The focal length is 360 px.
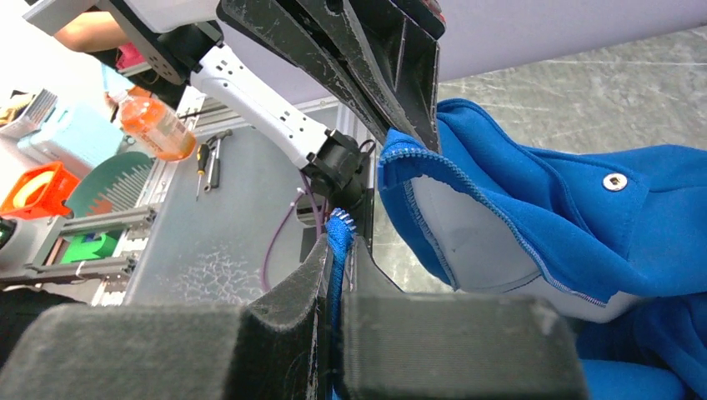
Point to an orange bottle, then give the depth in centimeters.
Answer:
[154,125], 79.2 centimeters

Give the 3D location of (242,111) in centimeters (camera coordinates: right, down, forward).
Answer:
(-16.4, -12.1, 50.2)

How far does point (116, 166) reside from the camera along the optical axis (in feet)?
4.21

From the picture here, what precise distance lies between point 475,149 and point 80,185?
4.699 ft

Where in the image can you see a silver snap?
[614,181]

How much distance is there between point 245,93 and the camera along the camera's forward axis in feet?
1.61

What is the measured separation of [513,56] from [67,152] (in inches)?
95.34

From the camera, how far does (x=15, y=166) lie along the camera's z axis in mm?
2140

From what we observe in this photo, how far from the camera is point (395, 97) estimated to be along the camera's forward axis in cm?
15.9

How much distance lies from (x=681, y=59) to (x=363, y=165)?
56.4cm

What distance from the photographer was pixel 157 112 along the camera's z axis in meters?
0.80

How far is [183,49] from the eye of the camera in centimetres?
45.3

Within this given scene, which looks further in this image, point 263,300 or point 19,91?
point 19,91

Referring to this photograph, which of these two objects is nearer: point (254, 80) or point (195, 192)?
point (254, 80)

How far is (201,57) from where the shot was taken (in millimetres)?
469

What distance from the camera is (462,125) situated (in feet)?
0.64

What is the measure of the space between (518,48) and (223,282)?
71.0cm

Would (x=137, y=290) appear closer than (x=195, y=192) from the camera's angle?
Yes

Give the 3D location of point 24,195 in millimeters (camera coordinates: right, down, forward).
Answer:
(-1864, -16, 1988)
